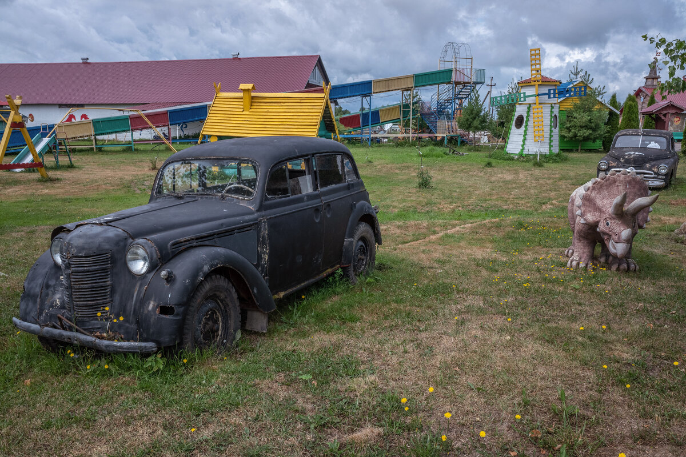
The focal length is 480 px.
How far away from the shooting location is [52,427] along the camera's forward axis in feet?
10.6

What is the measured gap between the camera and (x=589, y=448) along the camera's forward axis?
3.00 metres

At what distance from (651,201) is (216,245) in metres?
5.32

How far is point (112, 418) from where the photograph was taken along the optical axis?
3.34 meters

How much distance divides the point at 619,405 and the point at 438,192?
1213 cm

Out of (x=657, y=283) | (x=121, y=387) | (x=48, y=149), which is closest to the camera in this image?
(x=121, y=387)

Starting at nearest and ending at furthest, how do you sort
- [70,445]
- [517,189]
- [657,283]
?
[70,445], [657,283], [517,189]

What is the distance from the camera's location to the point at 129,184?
1662 centimetres

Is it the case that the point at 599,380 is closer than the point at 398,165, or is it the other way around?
the point at 599,380

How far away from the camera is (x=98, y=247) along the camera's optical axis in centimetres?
377

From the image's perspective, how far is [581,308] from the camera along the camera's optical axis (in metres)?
5.55

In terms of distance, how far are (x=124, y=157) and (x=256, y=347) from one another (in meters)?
24.9

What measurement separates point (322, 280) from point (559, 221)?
6.66 m

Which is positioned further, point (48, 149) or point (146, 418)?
point (48, 149)

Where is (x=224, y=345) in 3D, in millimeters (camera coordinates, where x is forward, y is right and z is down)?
(4270, -1046, 1036)

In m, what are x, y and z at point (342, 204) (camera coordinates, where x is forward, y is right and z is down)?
(6.05, 0.00, -0.30)

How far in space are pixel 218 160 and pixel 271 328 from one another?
1.83 metres

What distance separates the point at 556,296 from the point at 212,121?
45.4 ft

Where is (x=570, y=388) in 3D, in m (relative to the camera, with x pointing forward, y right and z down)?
(3.72, 1.76, 1.24)

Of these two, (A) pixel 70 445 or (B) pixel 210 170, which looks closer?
(A) pixel 70 445

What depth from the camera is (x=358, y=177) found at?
6.69 metres

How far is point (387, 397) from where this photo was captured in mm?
3578

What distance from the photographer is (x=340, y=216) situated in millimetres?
5977
